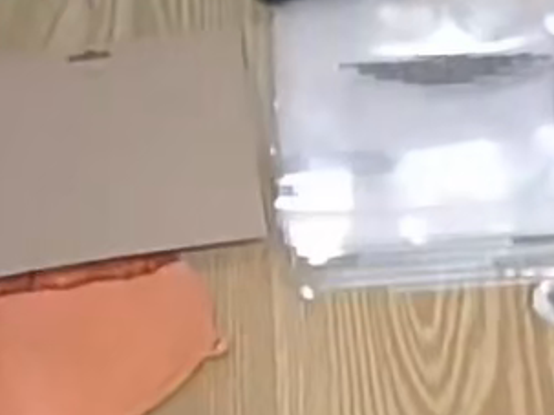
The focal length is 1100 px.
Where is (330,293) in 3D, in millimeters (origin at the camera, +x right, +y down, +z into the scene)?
(27, 44, 568)

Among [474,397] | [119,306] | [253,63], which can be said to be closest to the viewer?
[474,397]

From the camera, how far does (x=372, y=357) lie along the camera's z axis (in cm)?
54.1

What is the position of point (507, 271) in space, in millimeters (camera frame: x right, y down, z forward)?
(119, 33, 568)

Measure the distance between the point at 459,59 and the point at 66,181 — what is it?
0.248 m

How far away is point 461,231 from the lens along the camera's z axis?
57.8 cm

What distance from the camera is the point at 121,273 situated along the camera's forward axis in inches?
23.52

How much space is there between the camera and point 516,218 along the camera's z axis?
577 millimetres

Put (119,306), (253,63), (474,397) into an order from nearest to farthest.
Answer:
(474,397), (119,306), (253,63)

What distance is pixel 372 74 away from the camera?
671 mm

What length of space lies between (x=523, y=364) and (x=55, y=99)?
0.325 meters

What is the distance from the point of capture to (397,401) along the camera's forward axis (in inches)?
20.56

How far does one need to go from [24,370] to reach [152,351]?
65mm

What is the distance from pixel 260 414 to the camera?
0.520m

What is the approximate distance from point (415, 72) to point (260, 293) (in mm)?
185

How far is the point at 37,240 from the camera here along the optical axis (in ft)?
2.017

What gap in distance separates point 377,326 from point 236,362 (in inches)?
2.89

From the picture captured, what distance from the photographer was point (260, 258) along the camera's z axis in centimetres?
58.8

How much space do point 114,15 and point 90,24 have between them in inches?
0.68

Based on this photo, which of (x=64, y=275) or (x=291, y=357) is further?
(x=64, y=275)

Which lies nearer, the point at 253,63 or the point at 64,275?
the point at 64,275

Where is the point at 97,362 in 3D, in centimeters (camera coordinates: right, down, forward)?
(-9.0, 7.8, 54.8)
